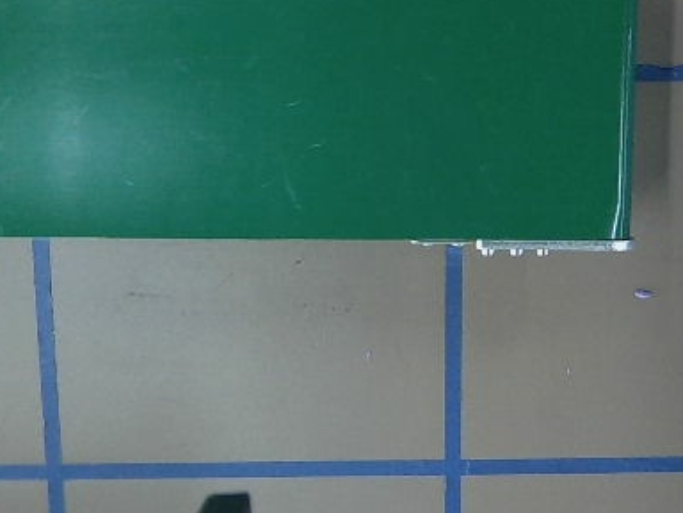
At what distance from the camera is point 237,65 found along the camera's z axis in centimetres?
41.0

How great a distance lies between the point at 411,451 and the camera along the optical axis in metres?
0.513

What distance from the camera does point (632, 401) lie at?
0.493 m

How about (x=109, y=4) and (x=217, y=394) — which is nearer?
(x=109, y=4)

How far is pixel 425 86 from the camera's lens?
40.2 cm

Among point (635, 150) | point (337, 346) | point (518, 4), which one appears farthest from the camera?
point (337, 346)

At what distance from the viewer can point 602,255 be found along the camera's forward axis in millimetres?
478

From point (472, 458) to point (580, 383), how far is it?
0.081 m

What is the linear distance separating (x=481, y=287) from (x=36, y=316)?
26.6 centimetres

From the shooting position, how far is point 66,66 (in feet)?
1.373

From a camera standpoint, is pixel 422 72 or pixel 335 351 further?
pixel 335 351

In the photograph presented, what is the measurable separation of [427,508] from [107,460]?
199 millimetres

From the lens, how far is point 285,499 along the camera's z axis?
1.729ft

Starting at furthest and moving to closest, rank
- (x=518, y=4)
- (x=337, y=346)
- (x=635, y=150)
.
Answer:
1. (x=337, y=346)
2. (x=635, y=150)
3. (x=518, y=4)

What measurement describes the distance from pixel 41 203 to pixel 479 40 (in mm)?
233

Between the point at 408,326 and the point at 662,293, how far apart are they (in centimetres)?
15.4

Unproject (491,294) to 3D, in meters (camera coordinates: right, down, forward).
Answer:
(0.090, 0.023, 0.489)

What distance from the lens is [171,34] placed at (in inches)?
16.16

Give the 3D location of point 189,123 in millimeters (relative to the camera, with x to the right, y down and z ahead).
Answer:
(-75, -66, 417)

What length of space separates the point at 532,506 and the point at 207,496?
201 mm

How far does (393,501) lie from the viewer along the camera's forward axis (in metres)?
0.520

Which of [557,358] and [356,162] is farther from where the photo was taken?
[557,358]

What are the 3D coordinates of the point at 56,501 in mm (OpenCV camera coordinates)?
(-174, 150, 542)
